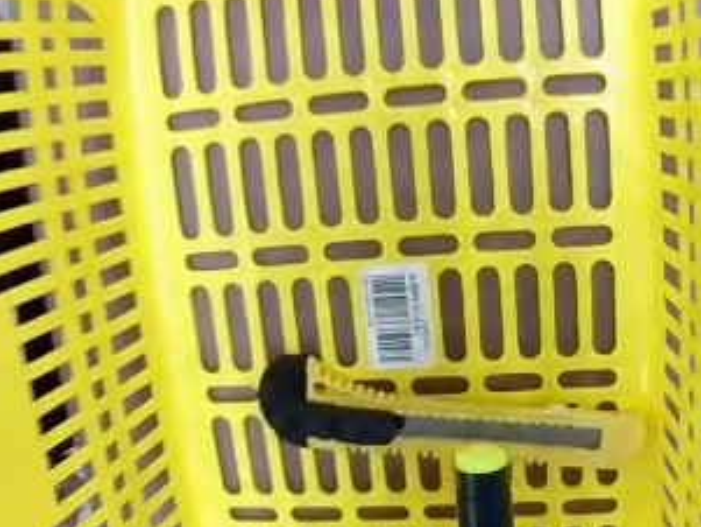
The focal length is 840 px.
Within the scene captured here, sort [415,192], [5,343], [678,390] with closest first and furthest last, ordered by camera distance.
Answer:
[5,343] < [678,390] < [415,192]

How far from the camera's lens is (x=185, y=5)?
0.990ft

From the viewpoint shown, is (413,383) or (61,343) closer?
(61,343)

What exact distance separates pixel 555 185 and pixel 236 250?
0.12 metres

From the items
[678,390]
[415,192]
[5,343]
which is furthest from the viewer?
[415,192]

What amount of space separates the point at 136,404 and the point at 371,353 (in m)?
0.09

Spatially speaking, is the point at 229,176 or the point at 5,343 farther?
the point at 229,176

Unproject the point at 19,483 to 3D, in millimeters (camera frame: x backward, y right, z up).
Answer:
(-241, -103, -65)

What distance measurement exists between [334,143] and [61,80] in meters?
0.10

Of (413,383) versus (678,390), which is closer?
(678,390)

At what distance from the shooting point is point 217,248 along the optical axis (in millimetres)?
318

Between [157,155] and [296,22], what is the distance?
0.07m

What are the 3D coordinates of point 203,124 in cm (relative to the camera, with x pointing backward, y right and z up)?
(-31.2, -5.5, 5.2)

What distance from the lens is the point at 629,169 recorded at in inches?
11.06

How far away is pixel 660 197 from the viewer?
0.896 ft

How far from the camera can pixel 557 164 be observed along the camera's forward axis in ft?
0.95

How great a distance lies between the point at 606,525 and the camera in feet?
1.02

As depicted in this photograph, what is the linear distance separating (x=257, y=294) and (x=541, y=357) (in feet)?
0.36

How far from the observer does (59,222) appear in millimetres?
270

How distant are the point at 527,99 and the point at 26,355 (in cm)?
18.6

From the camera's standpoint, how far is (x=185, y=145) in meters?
0.31

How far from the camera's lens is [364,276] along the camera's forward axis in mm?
307

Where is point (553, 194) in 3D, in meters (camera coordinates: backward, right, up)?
(-0.291, 0.071, 0.025)
